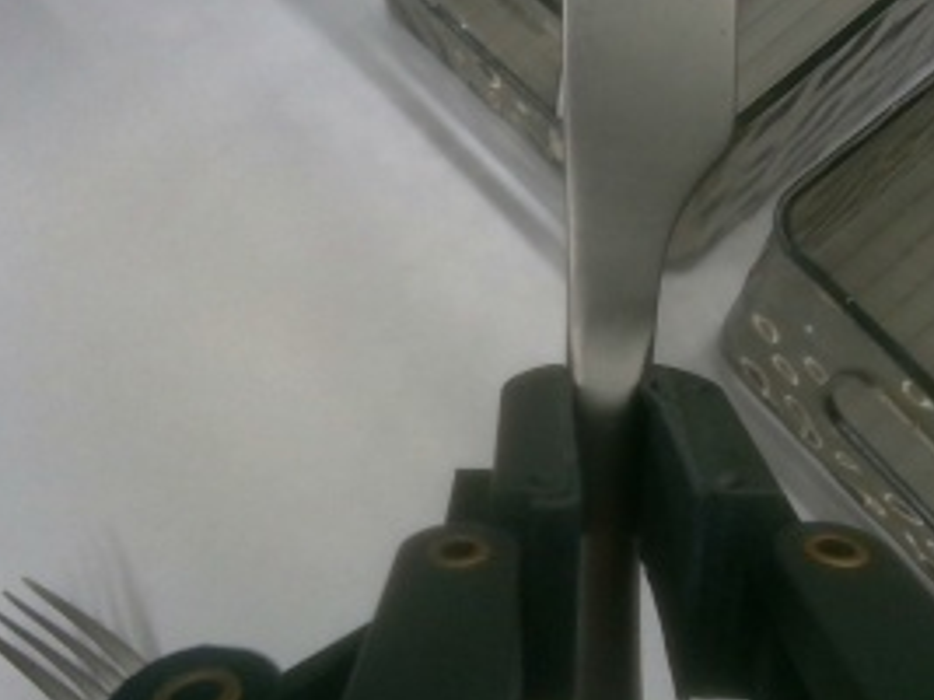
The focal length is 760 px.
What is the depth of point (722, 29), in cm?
8.0
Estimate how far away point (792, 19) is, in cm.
26.0
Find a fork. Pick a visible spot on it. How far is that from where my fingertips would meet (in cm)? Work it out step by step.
Where the fingertips would meet: pixel (597, 419), depth ≈ 11.2 cm
Fork: pixel (78, 666), depth ≈ 21.5 cm
Ahead = object depth - fingertip depth = 21.5 - 11.2 = 10.3 cm
Right of the fingertips ≈ -13.9 cm
Down from the fingertips ≈ 7.7 cm
Total distance = √(ahead² + right² + down²) = √(10.3² + (-13.9)² + 7.7²) = 18.9 cm
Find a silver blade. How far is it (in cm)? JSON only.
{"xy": [648, 5], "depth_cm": 8.0}
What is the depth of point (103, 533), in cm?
22.5
